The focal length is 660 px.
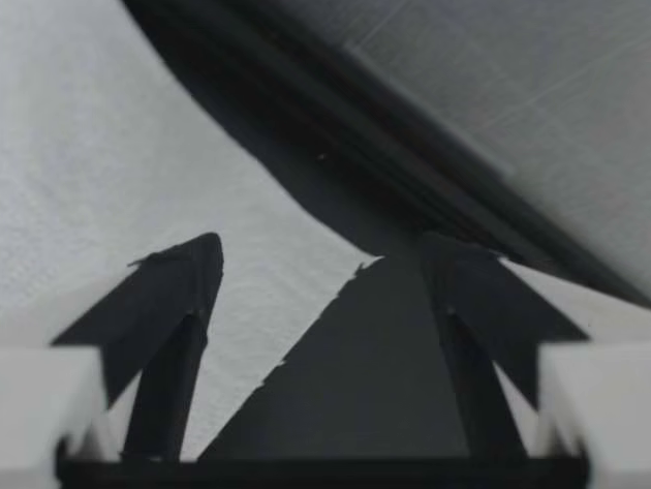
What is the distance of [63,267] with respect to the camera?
0.649 feet

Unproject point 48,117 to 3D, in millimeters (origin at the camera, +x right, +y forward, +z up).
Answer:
(-86, 203, 39)

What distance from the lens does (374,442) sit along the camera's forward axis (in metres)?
0.235

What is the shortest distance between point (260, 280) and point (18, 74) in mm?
99

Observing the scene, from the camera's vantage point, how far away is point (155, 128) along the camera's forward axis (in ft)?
0.709

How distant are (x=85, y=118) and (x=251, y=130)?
56mm

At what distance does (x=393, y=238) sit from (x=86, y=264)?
0.112 meters

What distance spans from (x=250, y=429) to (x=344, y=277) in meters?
0.063

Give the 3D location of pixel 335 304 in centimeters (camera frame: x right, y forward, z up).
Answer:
(0.4, 23.7, -2.2)

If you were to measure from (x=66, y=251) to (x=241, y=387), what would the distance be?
7.0 cm

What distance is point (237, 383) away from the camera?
0.215 m

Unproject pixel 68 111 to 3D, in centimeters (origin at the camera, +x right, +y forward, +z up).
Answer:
(-8.0, 20.6, 4.2)

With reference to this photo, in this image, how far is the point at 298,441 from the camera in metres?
0.222

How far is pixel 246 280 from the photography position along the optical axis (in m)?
0.221

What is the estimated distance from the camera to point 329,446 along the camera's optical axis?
22.7cm

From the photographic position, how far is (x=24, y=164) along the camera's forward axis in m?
0.198

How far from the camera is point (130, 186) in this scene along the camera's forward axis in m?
0.210
